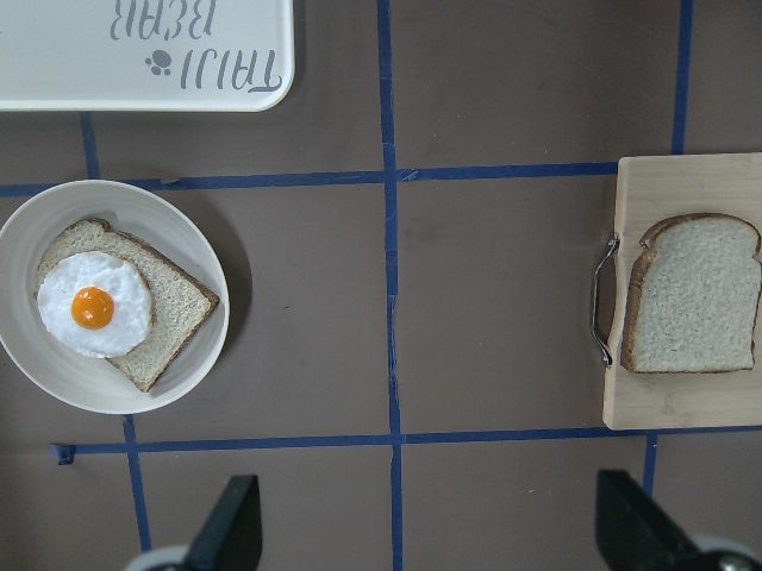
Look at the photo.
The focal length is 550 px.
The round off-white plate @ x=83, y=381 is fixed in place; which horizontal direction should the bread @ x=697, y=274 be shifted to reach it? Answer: Left
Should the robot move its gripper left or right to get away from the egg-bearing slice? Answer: Right
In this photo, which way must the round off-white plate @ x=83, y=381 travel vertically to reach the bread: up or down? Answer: Up
